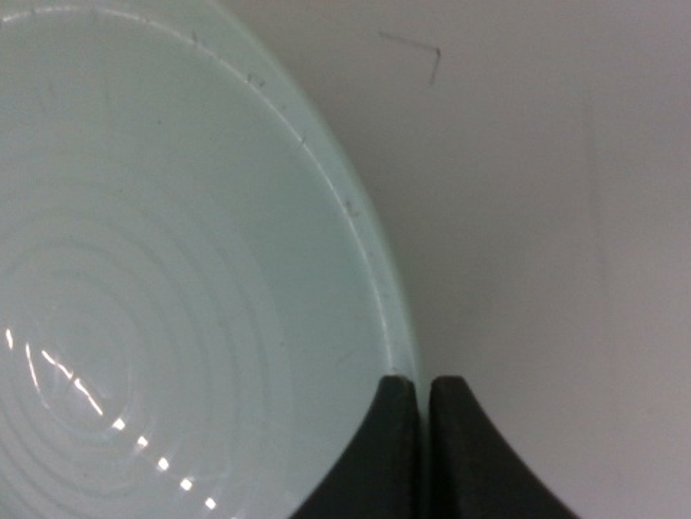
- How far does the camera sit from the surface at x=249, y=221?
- About 0.144 meters
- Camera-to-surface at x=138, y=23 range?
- About 0.146 meters
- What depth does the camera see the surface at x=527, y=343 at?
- About 0.150 meters
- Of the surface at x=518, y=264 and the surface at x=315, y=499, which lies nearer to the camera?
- The surface at x=315, y=499
